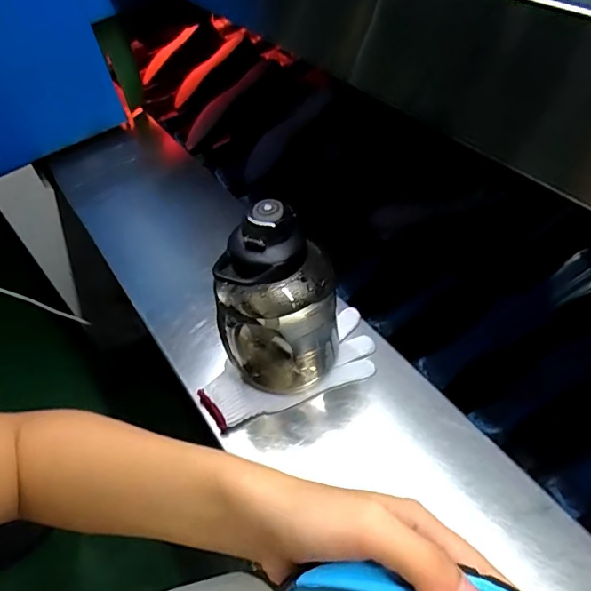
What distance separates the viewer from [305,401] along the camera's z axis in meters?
0.591

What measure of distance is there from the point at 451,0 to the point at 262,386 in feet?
1.526

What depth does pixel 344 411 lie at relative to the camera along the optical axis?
23.00 inches

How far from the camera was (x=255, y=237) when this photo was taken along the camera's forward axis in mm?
473

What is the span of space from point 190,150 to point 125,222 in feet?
0.910

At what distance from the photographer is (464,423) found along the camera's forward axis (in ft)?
1.808

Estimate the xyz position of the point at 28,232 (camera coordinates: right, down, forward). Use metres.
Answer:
(-0.602, -0.143, 1.119)

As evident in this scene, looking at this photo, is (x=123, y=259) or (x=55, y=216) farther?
(x=55, y=216)

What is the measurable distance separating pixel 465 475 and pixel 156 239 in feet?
1.927

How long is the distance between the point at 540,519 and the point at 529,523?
12 millimetres

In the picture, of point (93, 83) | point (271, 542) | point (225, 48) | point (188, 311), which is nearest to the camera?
point (271, 542)

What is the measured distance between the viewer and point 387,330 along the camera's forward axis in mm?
705

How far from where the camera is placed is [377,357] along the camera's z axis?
62.4cm

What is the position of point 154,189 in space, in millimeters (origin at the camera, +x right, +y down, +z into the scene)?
(-266, -198, 938)

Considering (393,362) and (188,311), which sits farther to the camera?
(188,311)

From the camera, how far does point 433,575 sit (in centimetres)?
20.1

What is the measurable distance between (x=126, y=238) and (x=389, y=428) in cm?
55.6

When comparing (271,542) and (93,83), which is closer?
(271,542)

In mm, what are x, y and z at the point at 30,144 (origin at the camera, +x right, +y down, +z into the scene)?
(-506, -288, 947)

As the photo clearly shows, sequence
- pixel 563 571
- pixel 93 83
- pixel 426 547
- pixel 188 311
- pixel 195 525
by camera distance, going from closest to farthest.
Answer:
pixel 426 547, pixel 195 525, pixel 563 571, pixel 188 311, pixel 93 83

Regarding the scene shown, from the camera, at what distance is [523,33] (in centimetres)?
56.2

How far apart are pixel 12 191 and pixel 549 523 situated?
1078 millimetres

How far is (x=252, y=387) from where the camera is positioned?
596mm
